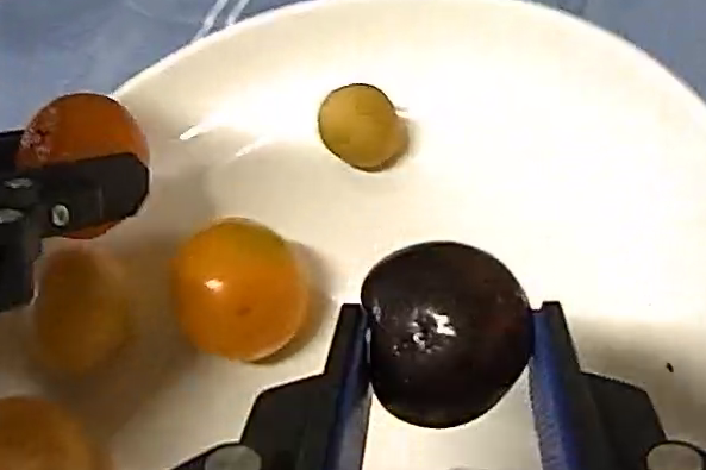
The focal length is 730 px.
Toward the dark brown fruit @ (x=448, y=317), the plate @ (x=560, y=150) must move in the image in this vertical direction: down.
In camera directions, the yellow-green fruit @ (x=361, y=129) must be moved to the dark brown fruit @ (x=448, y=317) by 28 millimetres right, 31 millimetres down and 111 millimetres back.
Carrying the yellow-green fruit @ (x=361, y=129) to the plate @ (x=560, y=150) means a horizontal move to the right in the frame.
